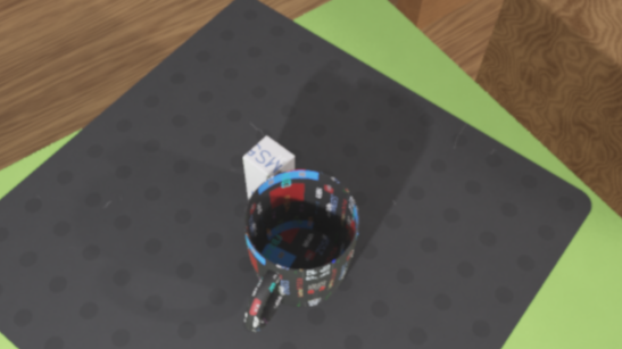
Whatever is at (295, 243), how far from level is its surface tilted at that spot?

Approximately 0°

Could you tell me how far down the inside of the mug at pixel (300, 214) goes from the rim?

Approximately 3.0 inches

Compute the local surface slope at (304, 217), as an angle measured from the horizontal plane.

Approximately 83°

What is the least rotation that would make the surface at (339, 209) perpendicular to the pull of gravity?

Approximately 88°

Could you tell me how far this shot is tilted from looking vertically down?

Approximately 32°

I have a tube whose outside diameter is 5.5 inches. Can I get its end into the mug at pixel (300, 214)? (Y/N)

N

